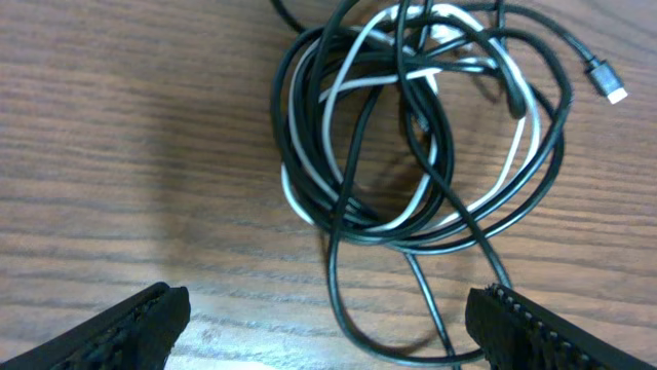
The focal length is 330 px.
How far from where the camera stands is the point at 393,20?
0.531ft

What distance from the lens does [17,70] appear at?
5.39 inches

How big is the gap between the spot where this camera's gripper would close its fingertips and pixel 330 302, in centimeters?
7.3

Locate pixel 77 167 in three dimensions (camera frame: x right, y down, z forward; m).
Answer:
(-0.108, -0.008, 0.141)

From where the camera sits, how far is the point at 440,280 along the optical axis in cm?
17.9

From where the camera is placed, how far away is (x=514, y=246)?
0.626ft

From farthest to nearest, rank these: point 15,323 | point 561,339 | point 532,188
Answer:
point 532,188, point 15,323, point 561,339

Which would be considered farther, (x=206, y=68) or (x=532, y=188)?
(x=532, y=188)

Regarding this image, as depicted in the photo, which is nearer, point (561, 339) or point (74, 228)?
point (561, 339)

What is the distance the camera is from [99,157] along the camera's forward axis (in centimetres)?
14.3

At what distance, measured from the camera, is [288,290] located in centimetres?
15.9

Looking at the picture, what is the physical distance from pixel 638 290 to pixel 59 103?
0.336 meters

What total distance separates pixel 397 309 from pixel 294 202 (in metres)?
0.078

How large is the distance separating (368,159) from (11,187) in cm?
15.5

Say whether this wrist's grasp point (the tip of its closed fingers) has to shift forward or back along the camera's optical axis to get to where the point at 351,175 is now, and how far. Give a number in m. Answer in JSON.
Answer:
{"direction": "forward", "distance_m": 0.055}

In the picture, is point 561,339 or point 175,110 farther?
point 175,110

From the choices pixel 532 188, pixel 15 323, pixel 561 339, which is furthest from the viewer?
pixel 532 188

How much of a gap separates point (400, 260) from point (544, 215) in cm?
9.6

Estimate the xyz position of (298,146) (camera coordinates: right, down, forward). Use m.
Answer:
(-0.014, -0.017, 0.145)

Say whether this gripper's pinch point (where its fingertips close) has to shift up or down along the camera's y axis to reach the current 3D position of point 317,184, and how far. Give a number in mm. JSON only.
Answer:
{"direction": "up", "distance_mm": 34}

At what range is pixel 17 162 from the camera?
13.6cm

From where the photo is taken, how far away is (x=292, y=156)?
0.473 ft

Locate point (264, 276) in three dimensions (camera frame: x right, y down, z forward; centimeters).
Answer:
(-3.1, 4.3, 15.7)

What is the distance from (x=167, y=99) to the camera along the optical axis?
0.150 metres

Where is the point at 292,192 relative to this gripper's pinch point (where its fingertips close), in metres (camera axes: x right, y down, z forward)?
(-0.017, -0.030, 0.062)

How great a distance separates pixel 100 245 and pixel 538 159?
0.192 meters

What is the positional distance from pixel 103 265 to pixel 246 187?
6.9cm
